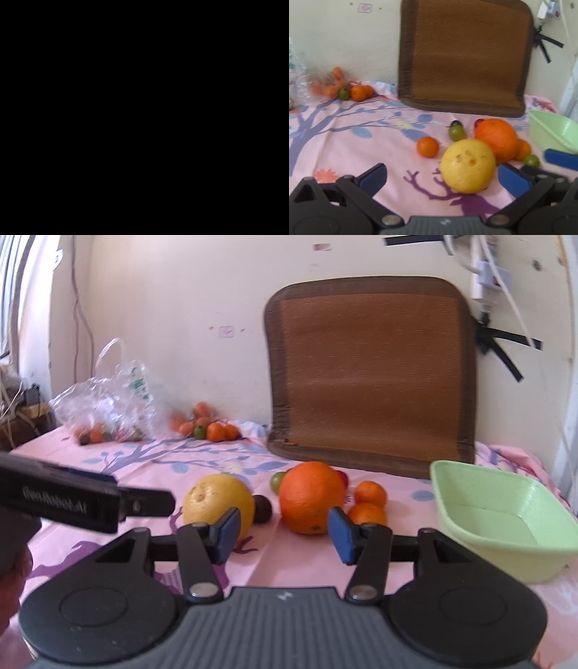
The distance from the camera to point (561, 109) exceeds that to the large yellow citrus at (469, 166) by 43.2 cm.
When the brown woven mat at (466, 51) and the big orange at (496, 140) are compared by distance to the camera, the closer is the big orange.
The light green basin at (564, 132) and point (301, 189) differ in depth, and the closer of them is point (301, 189).
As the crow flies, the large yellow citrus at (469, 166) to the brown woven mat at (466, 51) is 34.9 cm.
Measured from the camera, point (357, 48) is 40.9 cm away.
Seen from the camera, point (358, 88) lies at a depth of 38.0 cm.
